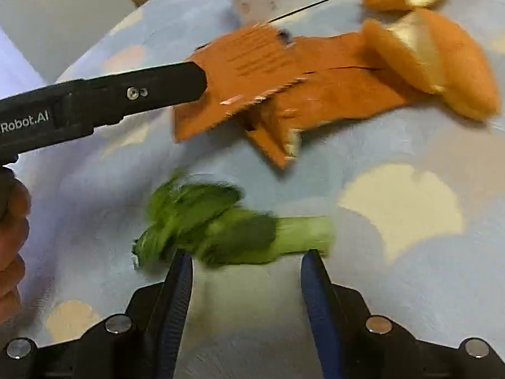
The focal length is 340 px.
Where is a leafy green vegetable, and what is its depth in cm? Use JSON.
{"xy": [201, 220], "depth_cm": 15.0}
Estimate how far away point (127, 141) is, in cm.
22.8
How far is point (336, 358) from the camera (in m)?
0.072
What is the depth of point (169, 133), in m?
0.217
